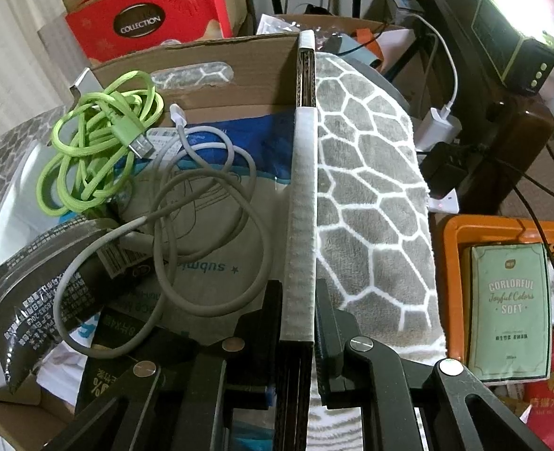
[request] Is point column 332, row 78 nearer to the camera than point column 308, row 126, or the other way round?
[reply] Point column 308, row 126.
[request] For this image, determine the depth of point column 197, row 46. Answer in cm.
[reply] 16.8 centimeters.
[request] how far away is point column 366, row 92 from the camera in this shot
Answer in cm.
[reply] 21.7 centimeters.
